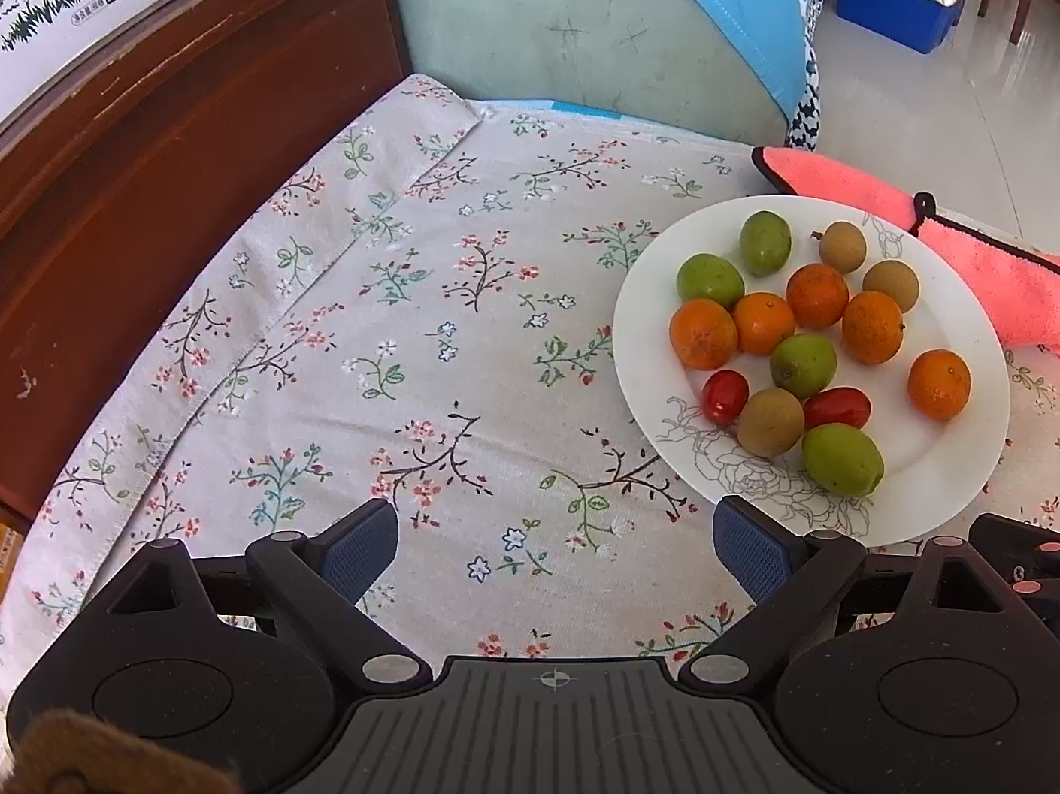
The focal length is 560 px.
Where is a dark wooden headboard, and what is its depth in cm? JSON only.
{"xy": [98, 205], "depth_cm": 20.6}
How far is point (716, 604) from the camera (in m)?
0.195
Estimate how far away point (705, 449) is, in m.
0.223
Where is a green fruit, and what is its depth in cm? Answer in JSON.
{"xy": [842, 460], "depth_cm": 19.3}
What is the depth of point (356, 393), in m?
0.262
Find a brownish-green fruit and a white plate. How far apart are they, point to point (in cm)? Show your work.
Brownish-green fruit: at (771, 419), depth ≈ 21.1 cm
White plate: at (938, 466), depth ≈ 20.4 cm
Offset across the image ≈ 8.6 cm
Depth offset = 21.1 − 20.4 = 0.7 cm
Distance = √(offset across the image² + depth offset²) = √(8.6² + 0.7²) = 8.6 cm
